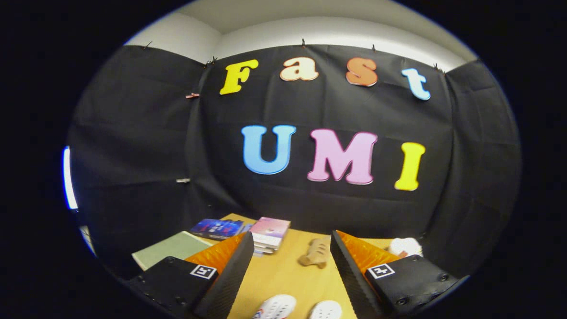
**So how far away from us is the point at (346, 58) in this picture (millimeters)?**
753

**Tell me the distance between the wooden table at (291, 278) and the point at (356, 146). Measure in millimeters.**
763

**Which of the point at (236, 120) and the point at (349, 165) is the camera farther from?**
point at (236, 120)

